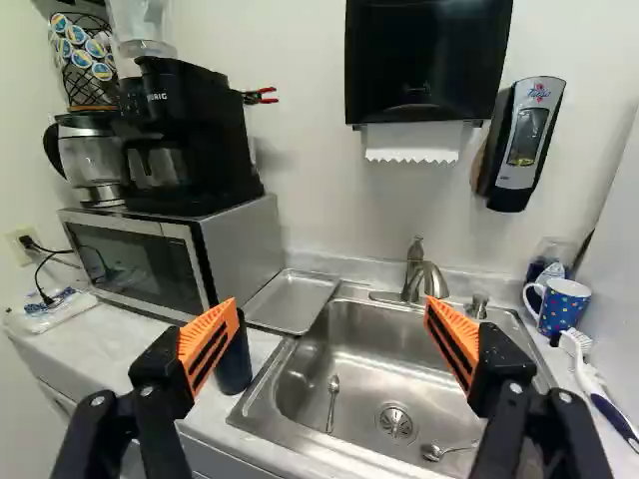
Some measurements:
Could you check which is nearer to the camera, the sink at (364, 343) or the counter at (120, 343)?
The counter is in front.
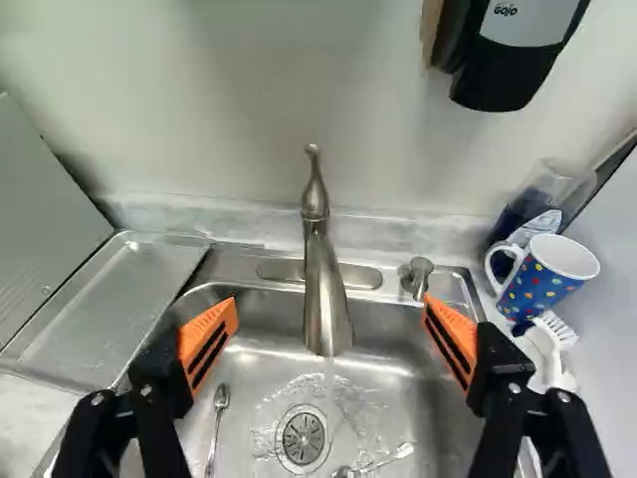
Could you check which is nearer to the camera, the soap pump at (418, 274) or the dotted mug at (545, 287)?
The dotted mug is in front.
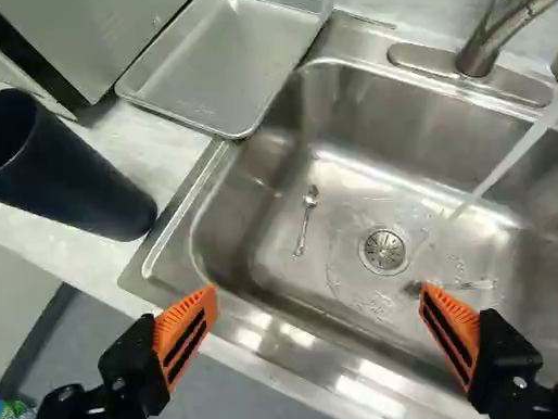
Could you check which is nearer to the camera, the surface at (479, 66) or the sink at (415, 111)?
The surface at (479, 66) is in front.
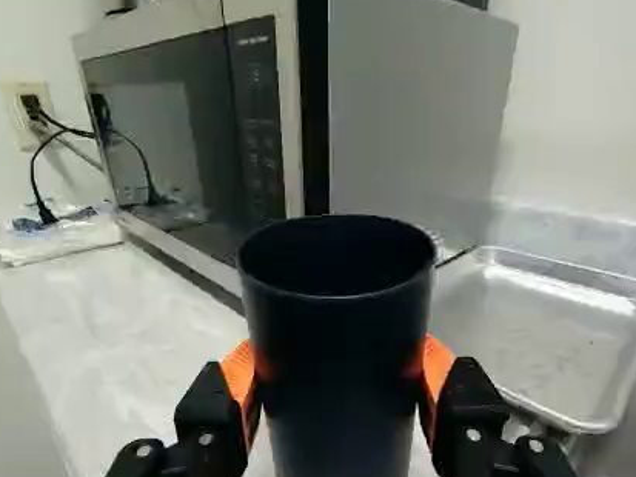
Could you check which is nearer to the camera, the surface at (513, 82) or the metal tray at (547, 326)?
The metal tray at (547, 326) is in front.
